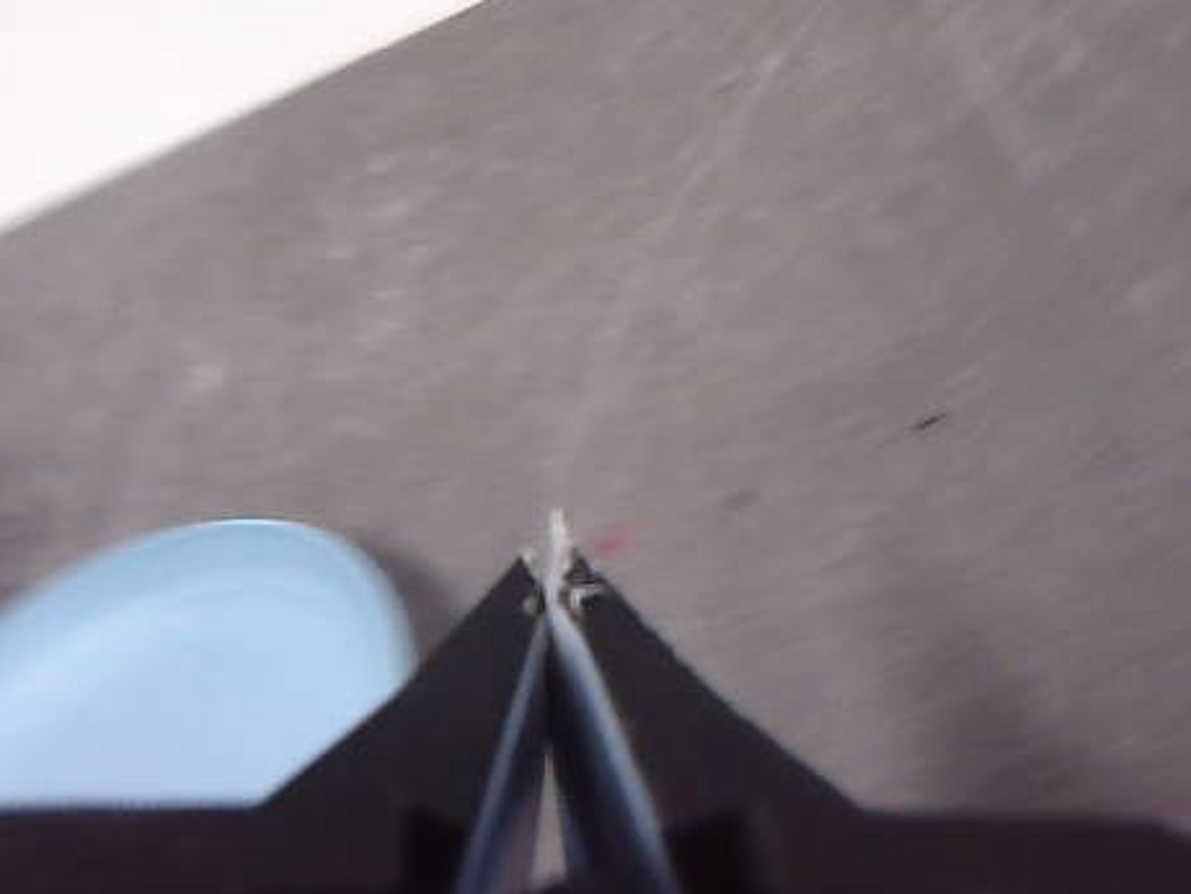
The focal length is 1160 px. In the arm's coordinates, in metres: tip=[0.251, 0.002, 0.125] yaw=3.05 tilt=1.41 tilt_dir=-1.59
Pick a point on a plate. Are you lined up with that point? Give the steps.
Plate: at (94, 696)
Spot straight below the gripper: below the picture
Offset right in the picture: about -0.191 m
Offset up in the picture: about 0.139 m
Picture right, in the arm's axes = (cos(yaw), sin(yaw)) = (cos(3.05), sin(3.05)) = (-0.996, 0.091)
Picture up, in the arm's axes = (-sin(yaw), cos(yaw)) = (-0.091, -0.996)
Move = offset right * picture right + offset up * picture up = -0.191 * (-0.996, 0.091) + 0.139 * (-0.091, -0.996) = (0.178, -0.156) m
Goal = tip + move = (0.251, 0.002) + (0.178, -0.156) = (0.429, -0.154) m
Distance to move = sqrt(0.178^2 + (-0.156)^2) = 0.237 m
Lined up (within 0.02 m)? 0.237 >= 0.02, so no
